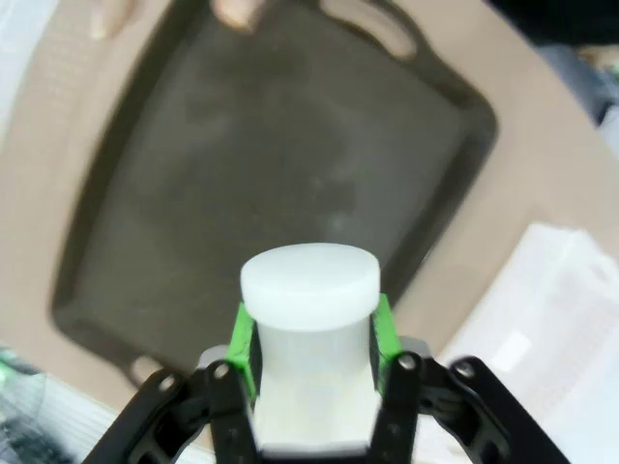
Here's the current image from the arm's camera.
### How far does the tray located at (243, 173) lie from the point of view of this shot?
A. 11.0 in
B. 19.0 in
A. 11.0 in

### Judge whether pixel (479, 137) lies more than 7 in away from the camera.
A. No
B. Yes
B. Yes

### How far is pixel (453, 182) from me, looking through this camera?
A. 6.2 in
B. 1.8 in
C. 11.5 in
D. 3.3 in
C. 11.5 in

### Pixel (133, 138) closer than 20 in to the lens?
A. Yes
B. No
A. Yes

### From where this photo was taken, how far away is pixel (138, 204)?
A. 16.3 in
B. 10.9 in
B. 10.9 in

### How far off is pixel (208, 210) from whoever took this picture?
A. 11.2 in
B. 5.5 in
A. 11.2 in

### How far off is pixel (427, 285) from whoever took this picture?
A. 3.0 in
B. 6.3 in
C. 13.1 in
D. 27.3 in
C. 13.1 in

